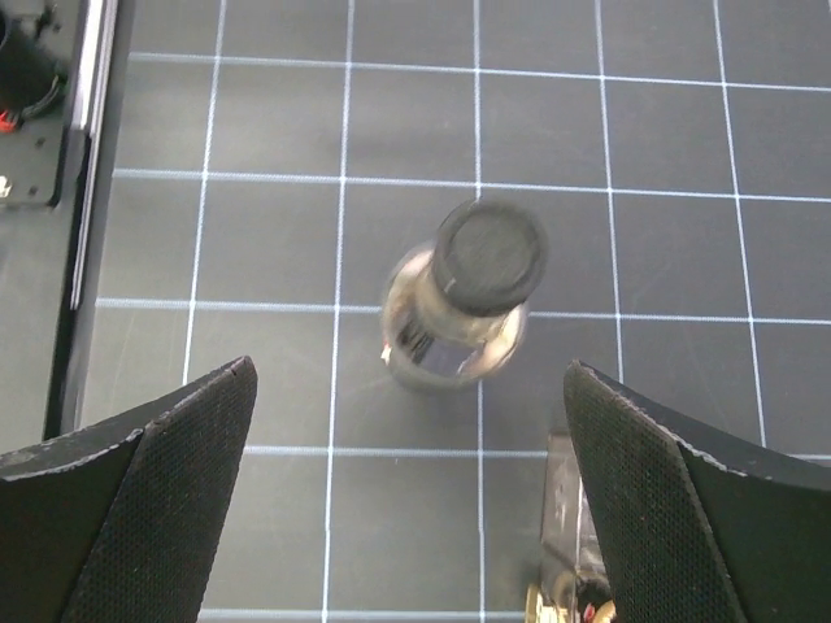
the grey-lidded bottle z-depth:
14.6 cm
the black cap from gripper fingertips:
4.4 cm
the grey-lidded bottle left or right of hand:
Right
